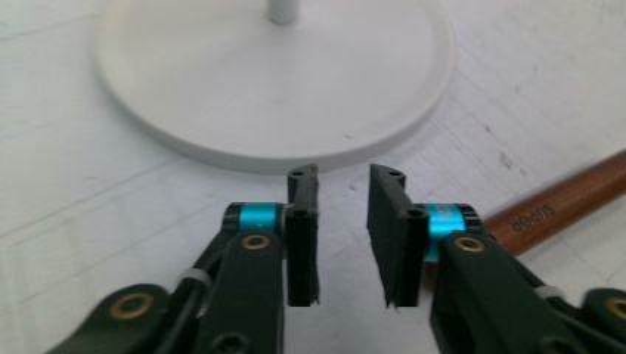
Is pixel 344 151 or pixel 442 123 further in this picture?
pixel 442 123

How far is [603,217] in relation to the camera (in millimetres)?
152

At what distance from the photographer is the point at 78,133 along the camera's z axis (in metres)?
0.157

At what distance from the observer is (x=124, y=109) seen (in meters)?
0.166

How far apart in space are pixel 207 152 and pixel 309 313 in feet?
0.271

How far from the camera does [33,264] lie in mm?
125

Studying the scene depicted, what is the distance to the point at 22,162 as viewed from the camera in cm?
14.6

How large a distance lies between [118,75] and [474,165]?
187 mm

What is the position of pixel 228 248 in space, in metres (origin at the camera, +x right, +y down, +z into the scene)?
(-0.018, 0.015, 0.069)

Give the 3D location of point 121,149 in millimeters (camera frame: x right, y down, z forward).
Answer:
(-92, -13, 154)

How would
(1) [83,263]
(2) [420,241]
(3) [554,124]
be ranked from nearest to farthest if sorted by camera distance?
(2) [420,241], (1) [83,263], (3) [554,124]

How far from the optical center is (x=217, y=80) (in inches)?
6.52

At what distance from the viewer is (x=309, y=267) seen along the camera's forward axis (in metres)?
0.079

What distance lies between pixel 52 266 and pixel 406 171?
0.514 ft

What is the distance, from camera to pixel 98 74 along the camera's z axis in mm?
177

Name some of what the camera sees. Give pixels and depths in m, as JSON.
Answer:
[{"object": "handle", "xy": [561, 207], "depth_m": 0.134}]

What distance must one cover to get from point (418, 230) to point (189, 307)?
5.1cm

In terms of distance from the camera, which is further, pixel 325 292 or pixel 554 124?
pixel 554 124
